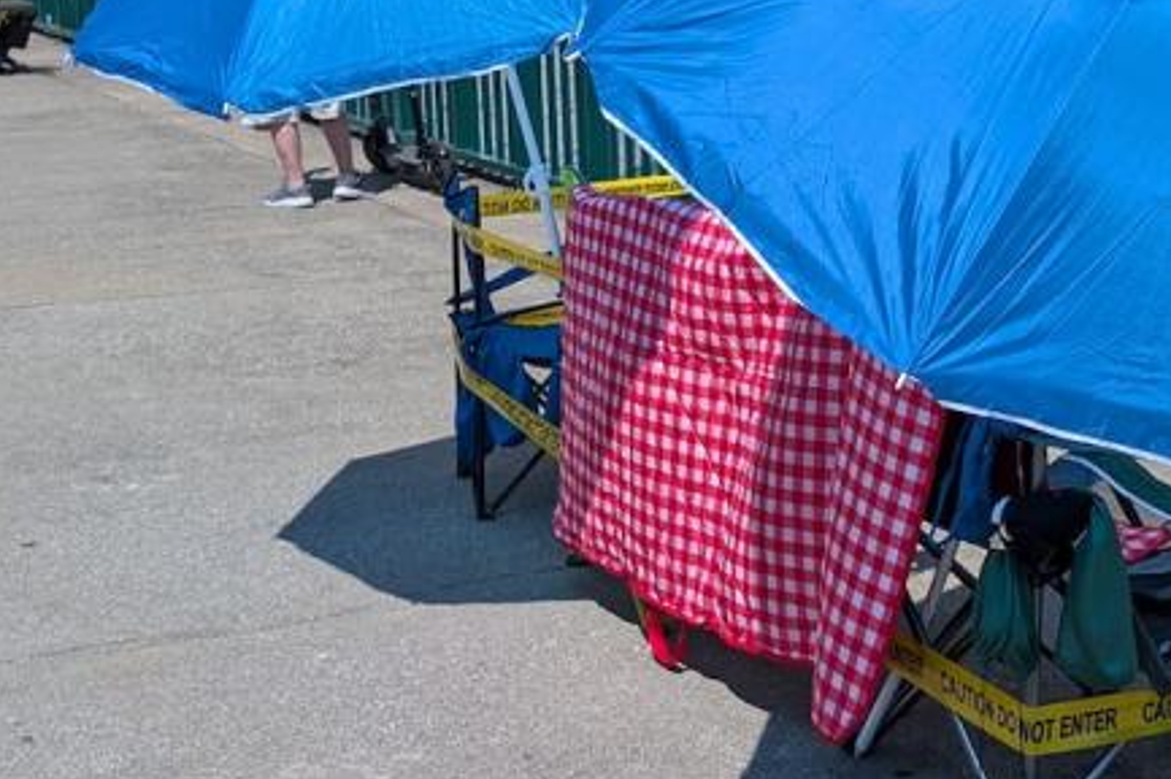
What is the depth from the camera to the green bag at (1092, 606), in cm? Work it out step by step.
Opposite edges: (1095, 496), (1105, 692)
Physical span across the line of sight ~ 33.9 cm
Span in pixels = sqrt((1105 - 1095)**2 + (692 - 496)**2) = 196 px
Focal length ~ 2350 px
Depth = focal length * physical span / span in pixels = 2350 * 33.9 / 196 = 406.5 cm
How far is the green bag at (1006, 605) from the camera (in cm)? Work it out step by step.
Opposite edges: (1003, 547), (1007, 680)
Physical span across the line of sight ~ 23.2 cm
Span in pixels = sqrt((1007 - 1003)**2 + (680 - 547)**2) = 133 px
Depth = focal length * physical span / span in pixels = 2350 * 23.2 / 133 = 409.9 cm
